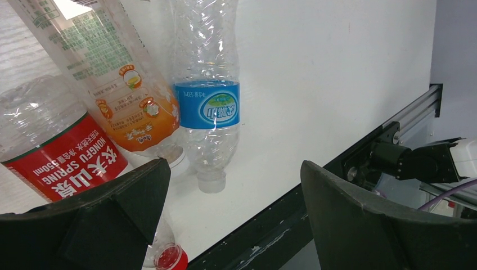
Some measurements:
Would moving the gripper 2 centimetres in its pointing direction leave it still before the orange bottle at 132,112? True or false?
True
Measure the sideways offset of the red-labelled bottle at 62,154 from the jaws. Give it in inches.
Left by 4.7 inches
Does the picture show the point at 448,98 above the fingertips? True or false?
True
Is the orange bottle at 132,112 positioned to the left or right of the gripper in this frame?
Left
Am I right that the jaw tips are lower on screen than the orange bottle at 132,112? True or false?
True
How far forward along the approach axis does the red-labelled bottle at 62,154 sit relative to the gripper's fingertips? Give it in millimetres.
14 millimetres
